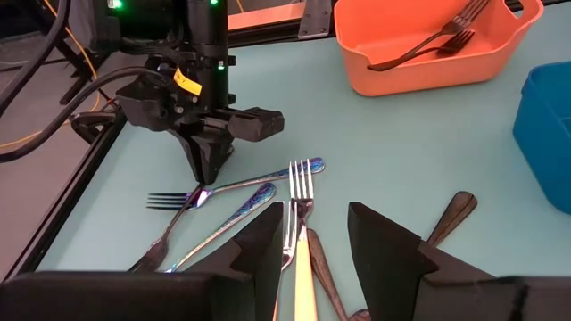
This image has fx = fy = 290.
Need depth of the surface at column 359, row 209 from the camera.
3.8 inches
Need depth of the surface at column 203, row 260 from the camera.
2.5 inches
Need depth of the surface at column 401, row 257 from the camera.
2.6 inches
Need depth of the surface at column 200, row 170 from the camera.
13.2 inches
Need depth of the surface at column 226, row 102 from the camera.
11.8 inches
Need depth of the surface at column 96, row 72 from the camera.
97.9 inches
